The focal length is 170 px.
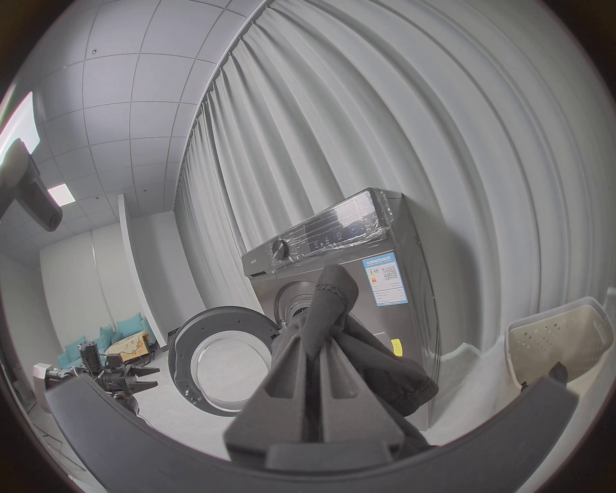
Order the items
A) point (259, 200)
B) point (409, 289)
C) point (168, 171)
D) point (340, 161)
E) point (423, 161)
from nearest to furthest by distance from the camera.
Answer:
1. point (409, 289)
2. point (423, 161)
3. point (340, 161)
4. point (259, 200)
5. point (168, 171)

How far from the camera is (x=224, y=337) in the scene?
502 millimetres

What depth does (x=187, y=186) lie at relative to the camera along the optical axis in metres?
2.354

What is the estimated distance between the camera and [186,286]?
336.4cm

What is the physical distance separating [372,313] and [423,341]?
0.146 m

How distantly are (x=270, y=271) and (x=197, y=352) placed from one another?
1.285 ft

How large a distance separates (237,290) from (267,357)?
4.643 ft

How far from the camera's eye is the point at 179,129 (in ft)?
5.560

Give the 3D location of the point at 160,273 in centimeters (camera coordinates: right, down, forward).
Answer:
(-342.7, 63.2, 303.8)

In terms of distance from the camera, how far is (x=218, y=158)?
1380mm

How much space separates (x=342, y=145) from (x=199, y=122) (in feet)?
7.187

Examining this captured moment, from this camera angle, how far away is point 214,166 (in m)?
1.444

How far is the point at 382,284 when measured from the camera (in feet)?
1.050

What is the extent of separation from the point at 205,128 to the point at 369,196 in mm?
2209

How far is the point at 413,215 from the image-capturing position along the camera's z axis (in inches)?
22.82

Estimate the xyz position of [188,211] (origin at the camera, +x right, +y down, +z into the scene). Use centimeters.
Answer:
(-216.6, -63.0, 256.4)

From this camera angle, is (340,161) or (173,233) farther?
(173,233)

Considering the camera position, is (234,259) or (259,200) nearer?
(259,200)

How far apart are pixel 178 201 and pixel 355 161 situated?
402.0 cm

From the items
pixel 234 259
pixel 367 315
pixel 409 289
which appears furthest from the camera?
pixel 234 259

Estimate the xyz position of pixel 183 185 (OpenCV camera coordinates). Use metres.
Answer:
(-2.271, -1.119, 2.494)

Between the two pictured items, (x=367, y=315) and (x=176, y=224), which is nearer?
(x=367, y=315)

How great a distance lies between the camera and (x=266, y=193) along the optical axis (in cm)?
111.2
